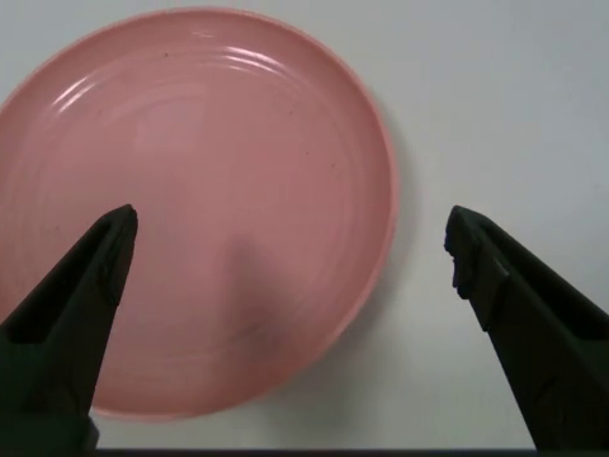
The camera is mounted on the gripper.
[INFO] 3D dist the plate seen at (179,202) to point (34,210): 62 millimetres.
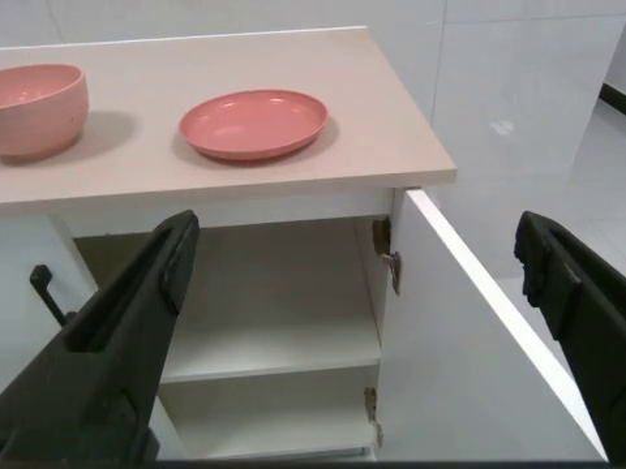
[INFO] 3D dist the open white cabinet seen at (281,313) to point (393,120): 387 millimetres.
